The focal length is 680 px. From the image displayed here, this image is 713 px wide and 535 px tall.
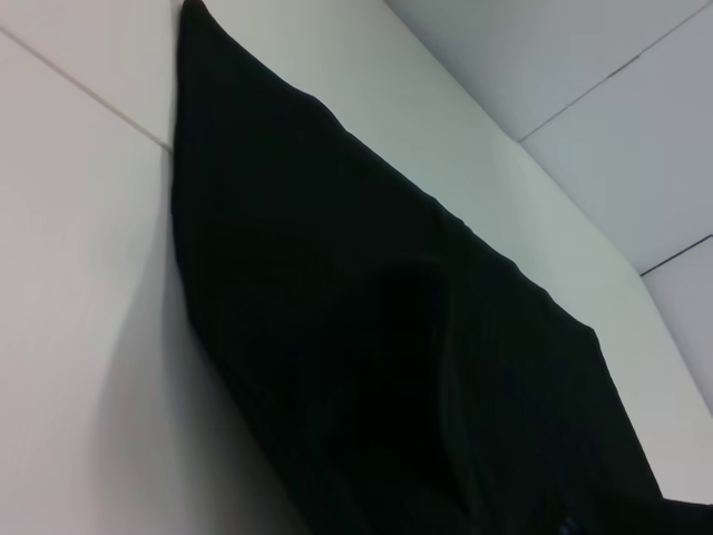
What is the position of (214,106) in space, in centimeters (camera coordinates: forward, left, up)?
(36.0, 7.1, 8.8)

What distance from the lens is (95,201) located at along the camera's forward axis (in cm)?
26.3

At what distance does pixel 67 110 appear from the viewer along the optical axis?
0.28 meters

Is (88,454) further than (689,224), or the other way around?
(689,224)

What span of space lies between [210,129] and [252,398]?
0.15 m

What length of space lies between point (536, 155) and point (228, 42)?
0.69 m

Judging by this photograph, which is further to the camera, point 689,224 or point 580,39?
point 689,224

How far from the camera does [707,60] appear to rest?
918 mm

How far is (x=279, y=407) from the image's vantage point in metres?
0.27

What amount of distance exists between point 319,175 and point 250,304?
13.9 centimetres

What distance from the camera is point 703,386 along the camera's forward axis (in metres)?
1.03

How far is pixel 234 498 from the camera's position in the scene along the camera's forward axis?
0.772 ft

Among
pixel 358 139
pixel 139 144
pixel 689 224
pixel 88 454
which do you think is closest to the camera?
pixel 88 454

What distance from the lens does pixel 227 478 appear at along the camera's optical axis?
0.24m

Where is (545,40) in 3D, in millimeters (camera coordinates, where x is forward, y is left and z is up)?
(885, -253, 299)

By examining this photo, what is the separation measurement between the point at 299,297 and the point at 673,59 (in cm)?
81.4

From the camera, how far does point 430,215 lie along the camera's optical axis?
0.50 meters
